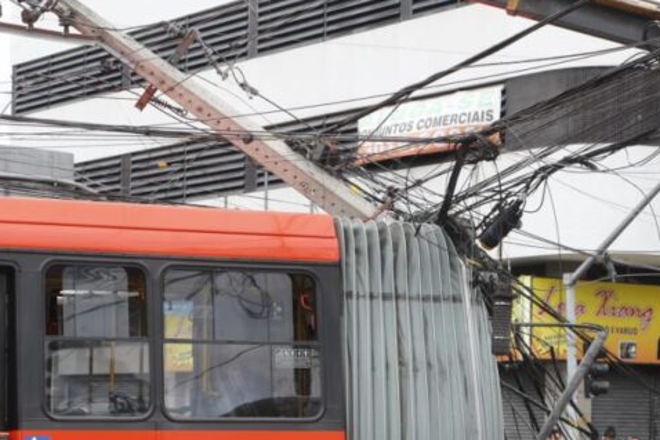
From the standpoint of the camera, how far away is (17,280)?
12372 mm

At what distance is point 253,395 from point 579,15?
6618 millimetres

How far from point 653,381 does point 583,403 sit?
117 inches

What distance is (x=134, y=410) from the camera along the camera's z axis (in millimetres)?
12565

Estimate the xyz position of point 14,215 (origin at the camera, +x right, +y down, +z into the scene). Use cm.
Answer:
(-235, -3, 1251)

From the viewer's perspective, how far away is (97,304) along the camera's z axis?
41.5ft

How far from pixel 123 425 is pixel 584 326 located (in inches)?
183

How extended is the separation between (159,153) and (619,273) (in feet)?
39.4

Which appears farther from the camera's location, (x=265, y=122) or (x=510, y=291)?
(x=265, y=122)

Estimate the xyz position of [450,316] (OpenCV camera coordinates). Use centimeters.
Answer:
(99, 80, 1391)

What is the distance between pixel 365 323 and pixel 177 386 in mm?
1687

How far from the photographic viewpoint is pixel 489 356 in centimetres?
1395

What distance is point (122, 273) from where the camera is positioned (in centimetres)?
1272

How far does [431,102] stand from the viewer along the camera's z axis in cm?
3557

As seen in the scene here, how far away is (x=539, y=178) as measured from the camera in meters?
15.8

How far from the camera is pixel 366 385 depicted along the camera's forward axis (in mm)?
13343

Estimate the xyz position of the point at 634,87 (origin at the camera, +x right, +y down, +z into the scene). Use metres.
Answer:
(2.97, -1.29, 16.67)

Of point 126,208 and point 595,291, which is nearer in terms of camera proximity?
point 126,208

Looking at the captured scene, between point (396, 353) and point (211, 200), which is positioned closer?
point (396, 353)

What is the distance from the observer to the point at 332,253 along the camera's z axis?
13.5 meters

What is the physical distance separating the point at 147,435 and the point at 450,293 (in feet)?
9.75
